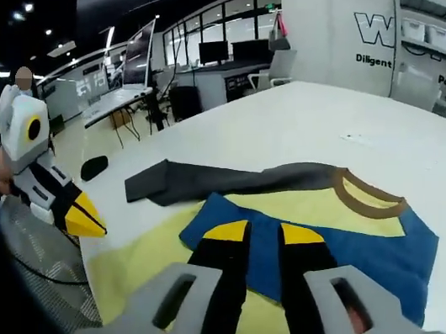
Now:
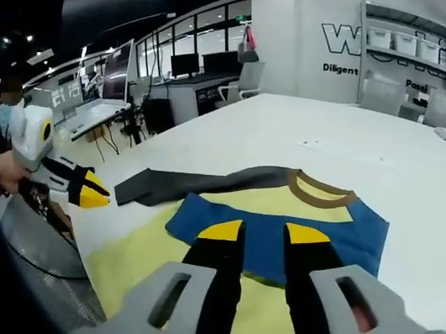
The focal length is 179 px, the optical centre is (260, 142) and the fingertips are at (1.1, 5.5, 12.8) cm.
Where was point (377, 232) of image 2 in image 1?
[427, 248]
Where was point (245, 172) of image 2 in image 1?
[283, 168]
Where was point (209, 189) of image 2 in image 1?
[238, 189]
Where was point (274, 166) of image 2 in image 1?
[317, 162]
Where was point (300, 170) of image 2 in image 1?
[347, 169]
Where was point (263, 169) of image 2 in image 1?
[304, 166]
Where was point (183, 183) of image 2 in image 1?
[206, 180]
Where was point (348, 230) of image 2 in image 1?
[399, 246]
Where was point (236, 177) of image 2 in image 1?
[272, 175]
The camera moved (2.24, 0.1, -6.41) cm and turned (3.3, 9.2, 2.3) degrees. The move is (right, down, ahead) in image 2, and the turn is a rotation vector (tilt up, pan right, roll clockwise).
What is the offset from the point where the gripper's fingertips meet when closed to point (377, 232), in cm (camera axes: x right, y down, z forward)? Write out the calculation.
Match in image 1: (427, 248)
Lens distortion: too large to triangulate
Estimated depth ≈ 21.0 cm
Right of the camera ≈ 18.3 cm
Down from the camera ≈ 14.1 cm
Offset = (right, down, depth) - fingertips = (18.3, 14.1, 21.0) - (1.1, 5.5, 12.8) = (17.2, 8.6, 8.2) cm
Between the fingers? no
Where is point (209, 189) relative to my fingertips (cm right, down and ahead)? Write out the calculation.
Match in image 1: (238, 189)
Lens distortion: too large to triangulate
Estimated depth ≈ 31.3 cm
Right of the camera ≈ -9.5 cm
Down from the camera ≈ 8.7 cm
Offset = (right, down, depth) - fingertips = (-9.5, 8.7, 31.3) - (1.1, 5.5, 12.8) = (-10.6, 3.2, 18.5) cm
Between the fingers? no
